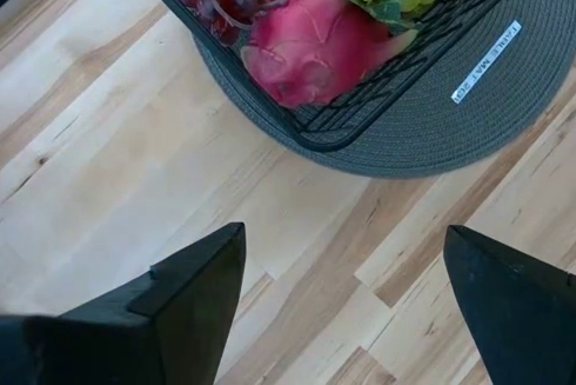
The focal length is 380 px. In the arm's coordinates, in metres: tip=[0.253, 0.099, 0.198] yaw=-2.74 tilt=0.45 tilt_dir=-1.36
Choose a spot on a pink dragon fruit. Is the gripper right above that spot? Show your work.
Pink dragon fruit: at (316, 48)
Where the gripper would land: (309, 221)
Offset right in the image ~ 0.000 m
Offset up in the image ~ 0.112 m
Image right, in the arm's axes = (cos(yaw), sin(yaw)) = (cos(-2.74), sin(-2.74)) = (-0.920, -0.391)
Image up, in the arm's axes = (-sin(yaw), cos(yaw)) = (0.391, -0.920)
Move = offset right * image right + offset up * image up = 0.000 * (-0.920, -0.391) + 0.112 * (0.391, -0.920) = (0.044, -0.103) m
Target = tip + move = (0.253, 0.099) + (0.044, -0.103) = (0.297, -0.004) m
Length of the move = sqrt(0.044**2 + (-0.103)**2) = 0.112 m
Lined up (within 0.02 m)? 0.112 >= 0.02, so no
